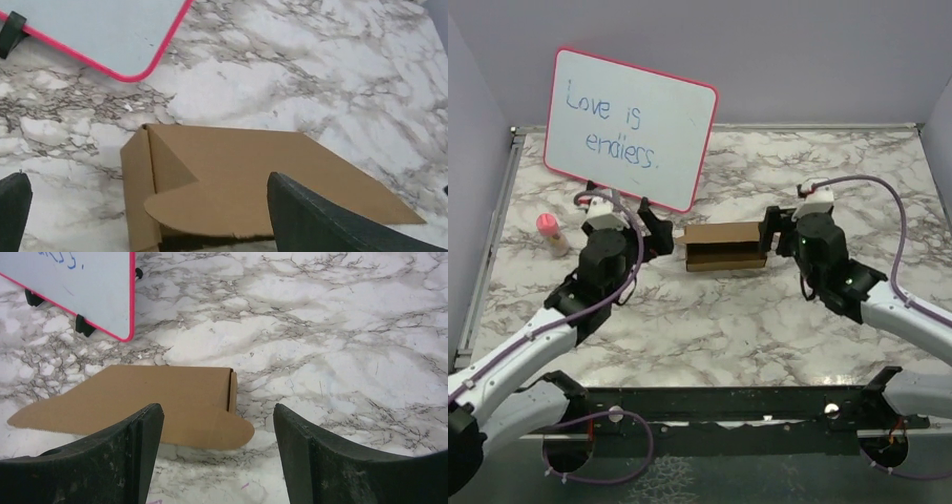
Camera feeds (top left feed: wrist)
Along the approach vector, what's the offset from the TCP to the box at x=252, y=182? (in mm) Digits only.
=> 66
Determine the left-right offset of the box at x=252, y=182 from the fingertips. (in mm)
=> 66 to the right
